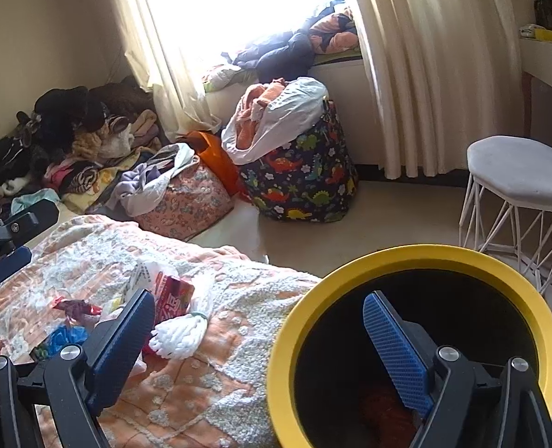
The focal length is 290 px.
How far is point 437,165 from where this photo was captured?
3.618ft

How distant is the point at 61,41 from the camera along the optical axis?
1.605m

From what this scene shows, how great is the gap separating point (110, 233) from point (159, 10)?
1.481 meters

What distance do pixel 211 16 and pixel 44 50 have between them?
5.153 feet

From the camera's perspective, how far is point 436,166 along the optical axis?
1106 millimetres

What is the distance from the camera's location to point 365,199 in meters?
1.333

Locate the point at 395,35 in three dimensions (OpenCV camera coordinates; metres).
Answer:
(0.466, -0.705, 0.838)

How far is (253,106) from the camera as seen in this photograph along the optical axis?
1.070m

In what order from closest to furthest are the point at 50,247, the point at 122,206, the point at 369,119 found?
the point at 50,247
the point at 369,119
the point at 122,206

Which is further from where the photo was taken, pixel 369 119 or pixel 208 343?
pixel 369 119

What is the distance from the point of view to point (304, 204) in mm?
1218

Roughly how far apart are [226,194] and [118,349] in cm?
158.5

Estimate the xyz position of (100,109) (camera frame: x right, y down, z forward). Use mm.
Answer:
(-1066, -701, 1397)

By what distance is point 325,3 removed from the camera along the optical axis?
112.3 centimetres

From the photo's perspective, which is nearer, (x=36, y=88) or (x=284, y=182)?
(x=284, y=182)

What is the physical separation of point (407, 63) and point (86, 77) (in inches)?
100.72

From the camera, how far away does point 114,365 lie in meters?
0.074

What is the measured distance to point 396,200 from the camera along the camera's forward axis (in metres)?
1.256

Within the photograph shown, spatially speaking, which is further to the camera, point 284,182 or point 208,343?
point 284,182

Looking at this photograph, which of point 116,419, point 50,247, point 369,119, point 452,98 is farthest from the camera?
point 369,119

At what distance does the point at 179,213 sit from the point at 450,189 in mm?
1360

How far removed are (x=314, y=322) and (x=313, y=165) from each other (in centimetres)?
91.1

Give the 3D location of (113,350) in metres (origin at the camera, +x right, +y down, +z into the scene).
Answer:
(-0.053, 0.042, 0.076)
